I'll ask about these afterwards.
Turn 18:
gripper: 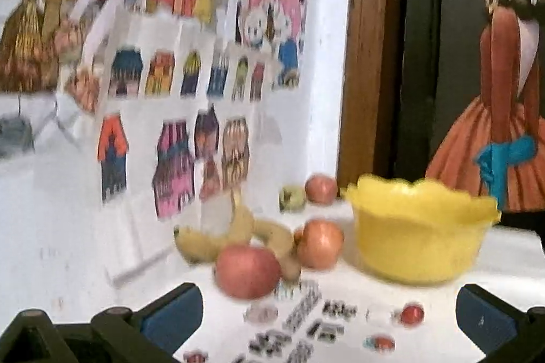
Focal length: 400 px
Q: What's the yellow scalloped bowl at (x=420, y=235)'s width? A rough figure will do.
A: Roughly 0.16 m
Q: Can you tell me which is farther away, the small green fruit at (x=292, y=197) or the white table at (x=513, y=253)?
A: The small green fruit
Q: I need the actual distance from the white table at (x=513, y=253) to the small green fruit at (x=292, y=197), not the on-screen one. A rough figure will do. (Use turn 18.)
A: Roughly 0.41 m
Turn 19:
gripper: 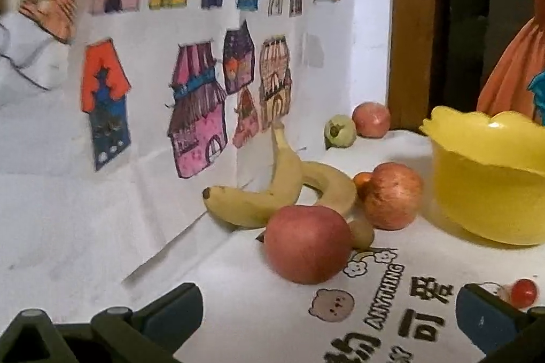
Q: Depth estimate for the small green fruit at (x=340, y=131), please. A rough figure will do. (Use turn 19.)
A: Roughly 0.61 m
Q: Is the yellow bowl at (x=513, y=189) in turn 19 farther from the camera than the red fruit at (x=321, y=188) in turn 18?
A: No
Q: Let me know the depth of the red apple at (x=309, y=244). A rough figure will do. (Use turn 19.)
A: Roughly 0.30 m
